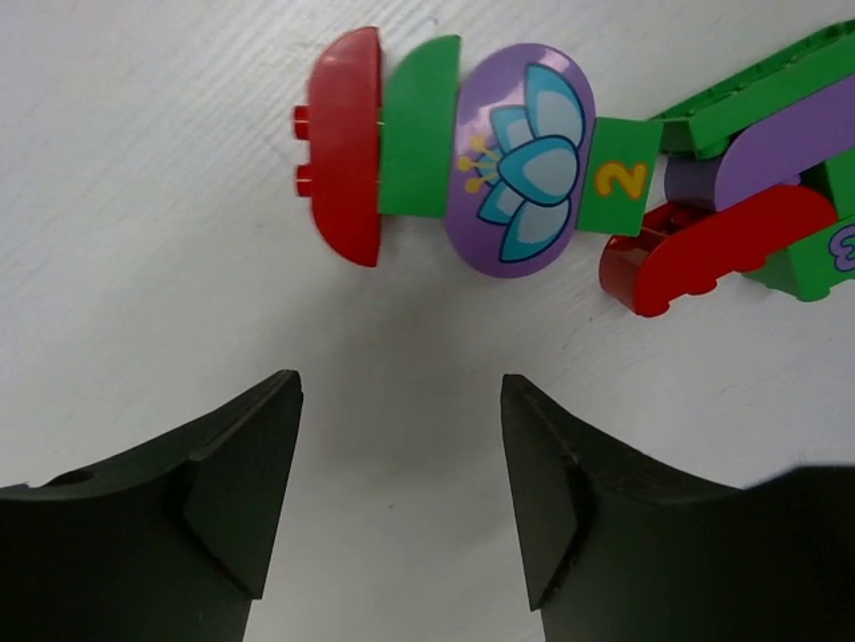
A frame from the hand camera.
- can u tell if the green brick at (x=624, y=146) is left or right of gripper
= right
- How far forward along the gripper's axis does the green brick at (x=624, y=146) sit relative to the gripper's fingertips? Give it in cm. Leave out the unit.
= 4.9
